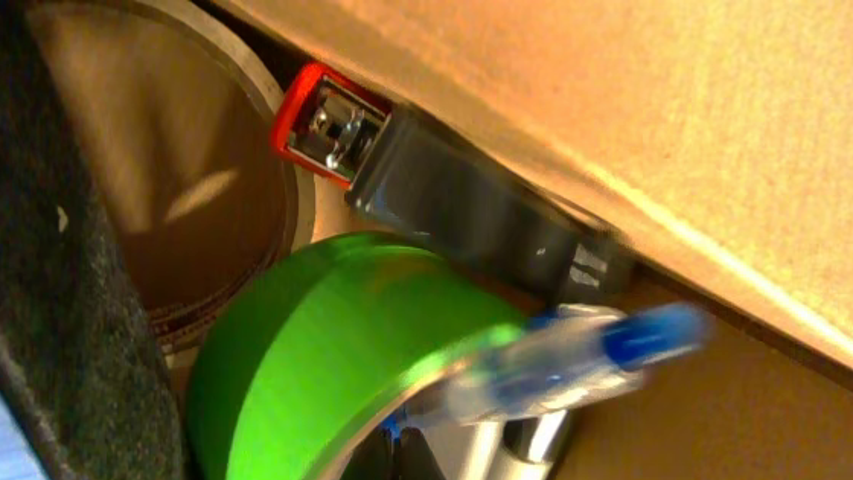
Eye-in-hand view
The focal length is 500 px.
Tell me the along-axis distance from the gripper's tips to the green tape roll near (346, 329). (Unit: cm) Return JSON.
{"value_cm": 0.8}
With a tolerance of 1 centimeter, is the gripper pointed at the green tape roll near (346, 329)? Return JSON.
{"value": false}
